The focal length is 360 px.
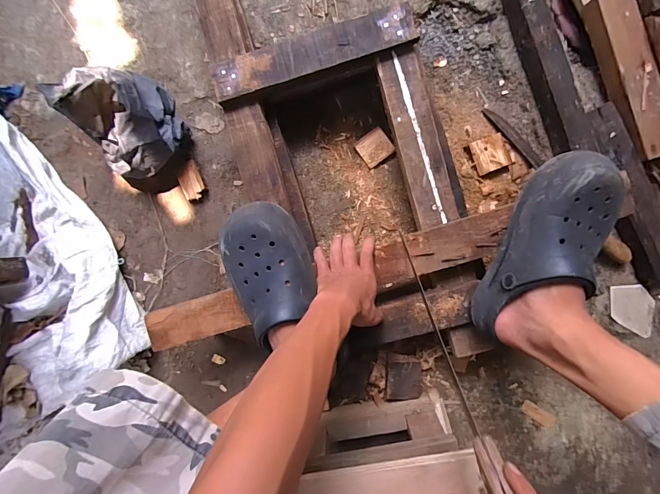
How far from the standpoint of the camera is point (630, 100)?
1.984 ft

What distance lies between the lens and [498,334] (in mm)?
492

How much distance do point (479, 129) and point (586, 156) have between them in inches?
10.35

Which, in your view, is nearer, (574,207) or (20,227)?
(574,207)

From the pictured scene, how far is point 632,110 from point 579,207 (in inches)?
13.05

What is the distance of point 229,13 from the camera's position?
582mm

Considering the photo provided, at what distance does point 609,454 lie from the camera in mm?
665

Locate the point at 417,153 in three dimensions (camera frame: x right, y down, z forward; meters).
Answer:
(0.139, -0.147, 0.566)

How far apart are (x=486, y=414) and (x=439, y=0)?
30.74 inches

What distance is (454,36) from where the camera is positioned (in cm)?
68.7

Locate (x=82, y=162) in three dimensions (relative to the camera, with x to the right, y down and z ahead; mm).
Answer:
(-484, -165, 703)

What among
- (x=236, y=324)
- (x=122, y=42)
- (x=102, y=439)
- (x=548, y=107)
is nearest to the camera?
(x=102, y=439)

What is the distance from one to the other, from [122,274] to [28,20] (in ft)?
1.747

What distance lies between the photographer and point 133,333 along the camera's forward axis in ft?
2.170

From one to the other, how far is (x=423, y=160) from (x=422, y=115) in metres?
0.069

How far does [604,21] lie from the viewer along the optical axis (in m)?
0.601

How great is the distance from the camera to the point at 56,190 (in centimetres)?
67.8

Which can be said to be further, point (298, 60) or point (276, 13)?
point (276, 13)

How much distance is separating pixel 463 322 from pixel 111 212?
67.1 centimetres

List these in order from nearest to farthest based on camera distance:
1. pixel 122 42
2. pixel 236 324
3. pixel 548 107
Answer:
1. pixel 236 324
2. pixel 548 107
3. pixel 122 42

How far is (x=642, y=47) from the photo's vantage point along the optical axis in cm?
59.4

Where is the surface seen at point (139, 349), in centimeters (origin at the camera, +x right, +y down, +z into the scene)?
(-34.7, 18.6, 65.4)

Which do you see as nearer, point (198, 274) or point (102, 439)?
point (102, 439)
